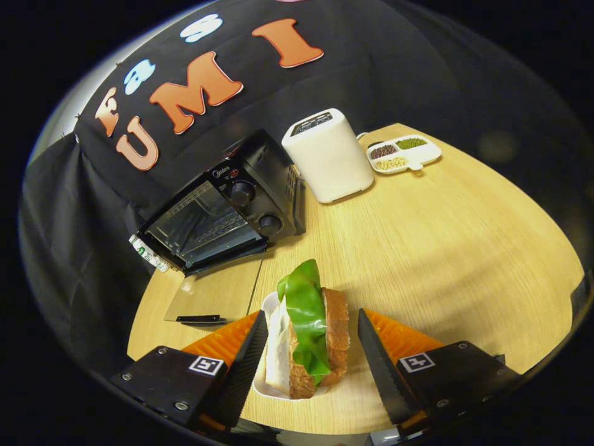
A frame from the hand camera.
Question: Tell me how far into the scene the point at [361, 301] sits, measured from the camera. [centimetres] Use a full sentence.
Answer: Relative to the camera, the point at [361, 301] sits at a depth of 21.6 cm.

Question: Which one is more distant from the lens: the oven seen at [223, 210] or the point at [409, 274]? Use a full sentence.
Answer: Seen from the camera, of the oven seen at [223, 210] and the point at [409, 274] the further one is the oven seen at [223, 210].

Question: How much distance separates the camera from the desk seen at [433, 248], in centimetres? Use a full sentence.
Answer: The range from the camera to the desk seen at [433, 248] is 21.2 cm.

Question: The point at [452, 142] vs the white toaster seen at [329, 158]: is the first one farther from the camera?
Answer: Yes

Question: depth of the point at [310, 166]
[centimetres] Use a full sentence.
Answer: The camera sees the point at [310, 166] at a depth of 32.9 cm.

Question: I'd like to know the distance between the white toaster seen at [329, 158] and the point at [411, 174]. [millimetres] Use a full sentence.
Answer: The white toaster seen at [329, 158] and the point at [411, 174] are 158 mm apart.

